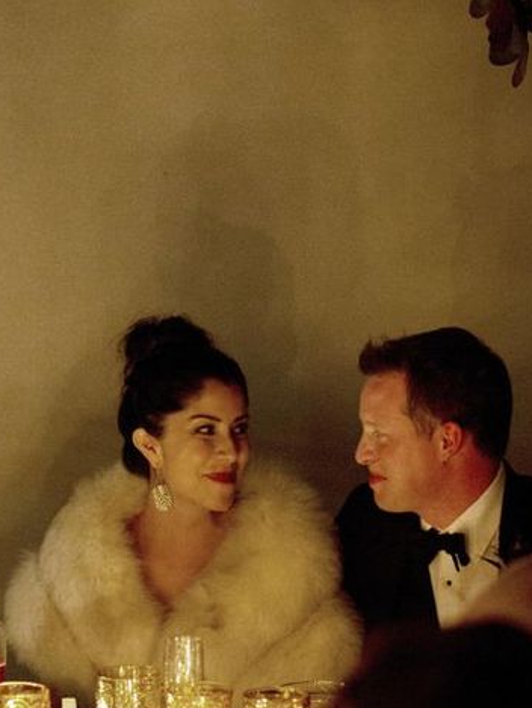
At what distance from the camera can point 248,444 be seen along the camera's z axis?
3.55m

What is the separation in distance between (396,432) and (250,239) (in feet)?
2.63

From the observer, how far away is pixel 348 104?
3.81 m

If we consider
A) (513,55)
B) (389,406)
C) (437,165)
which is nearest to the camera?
(513,55)

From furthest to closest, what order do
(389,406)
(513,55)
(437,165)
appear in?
(437,165)
(389,406)
(513,55)

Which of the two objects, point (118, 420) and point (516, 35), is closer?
point (516, 35)

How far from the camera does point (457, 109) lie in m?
3.82

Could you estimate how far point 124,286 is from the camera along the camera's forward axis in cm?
386

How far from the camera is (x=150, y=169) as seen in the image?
383cm

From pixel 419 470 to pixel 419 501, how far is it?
7 centimetres

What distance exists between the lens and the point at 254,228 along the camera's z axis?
3847mm

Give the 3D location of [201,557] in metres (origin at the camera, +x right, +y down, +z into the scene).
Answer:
(-0.13, 0.42, 3.36)

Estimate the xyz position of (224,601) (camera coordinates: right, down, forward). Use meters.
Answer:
(-0.08, 0.49, 3.17)

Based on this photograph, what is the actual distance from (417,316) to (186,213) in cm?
61

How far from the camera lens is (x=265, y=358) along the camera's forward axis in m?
3.88

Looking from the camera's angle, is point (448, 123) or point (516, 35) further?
point (448, 123)

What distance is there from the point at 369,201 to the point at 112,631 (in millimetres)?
1249

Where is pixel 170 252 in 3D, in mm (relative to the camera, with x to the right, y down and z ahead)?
(-232, -245, 3855)

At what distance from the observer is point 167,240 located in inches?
152

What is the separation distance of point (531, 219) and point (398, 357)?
2.48ft

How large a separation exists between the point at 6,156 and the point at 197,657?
159 cm

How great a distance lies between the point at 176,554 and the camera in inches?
132

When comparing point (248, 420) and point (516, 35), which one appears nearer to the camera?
point (516, 35)
